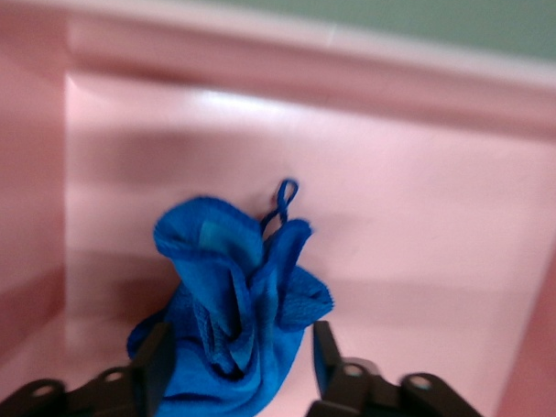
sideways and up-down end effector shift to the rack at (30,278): not in view
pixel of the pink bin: (410,224)
